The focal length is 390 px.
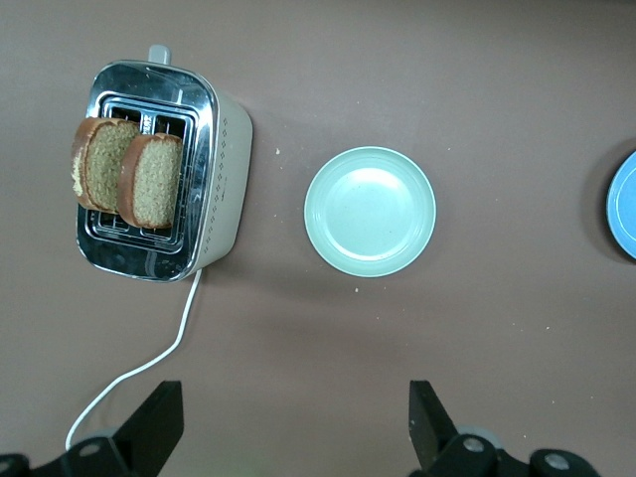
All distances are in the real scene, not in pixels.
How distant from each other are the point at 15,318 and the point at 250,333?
0.423 m

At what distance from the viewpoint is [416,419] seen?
0.139 meters

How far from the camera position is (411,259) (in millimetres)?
592

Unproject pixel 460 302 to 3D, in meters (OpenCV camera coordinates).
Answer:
(0.224, 0.096, 0.619)

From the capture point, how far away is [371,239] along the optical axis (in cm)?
60.7

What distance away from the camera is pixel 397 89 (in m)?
0.580

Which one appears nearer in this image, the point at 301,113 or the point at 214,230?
the point at 214,230

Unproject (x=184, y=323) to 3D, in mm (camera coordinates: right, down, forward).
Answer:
(-231, 136, 649)

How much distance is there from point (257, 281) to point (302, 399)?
0.220 meters

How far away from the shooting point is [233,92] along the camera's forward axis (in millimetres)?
596

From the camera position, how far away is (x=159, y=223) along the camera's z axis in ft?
1.466

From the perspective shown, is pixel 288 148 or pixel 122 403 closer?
pixel 288 148

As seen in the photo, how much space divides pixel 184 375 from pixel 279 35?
58.0 cm

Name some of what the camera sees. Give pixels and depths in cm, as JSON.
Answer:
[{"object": "mint-green plate", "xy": [371, 211], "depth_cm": 60.1}]

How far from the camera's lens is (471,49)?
0.566 m

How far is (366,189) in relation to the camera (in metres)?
0.596

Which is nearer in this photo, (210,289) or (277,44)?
(277,44)

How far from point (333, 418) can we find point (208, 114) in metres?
0.525
